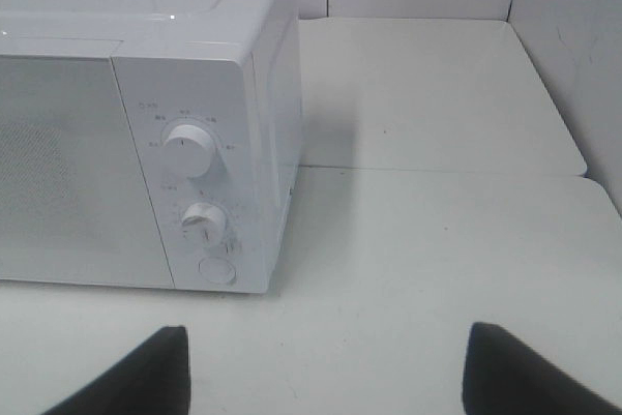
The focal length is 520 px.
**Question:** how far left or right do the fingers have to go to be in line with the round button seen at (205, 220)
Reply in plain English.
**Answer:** 0.094 m left, roughly.

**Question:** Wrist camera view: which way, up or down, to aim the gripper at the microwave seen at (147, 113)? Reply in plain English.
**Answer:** Up, toward the microwave seen at (147, 113).

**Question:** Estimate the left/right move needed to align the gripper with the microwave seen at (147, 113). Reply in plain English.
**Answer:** Roughly 0.126 m left.

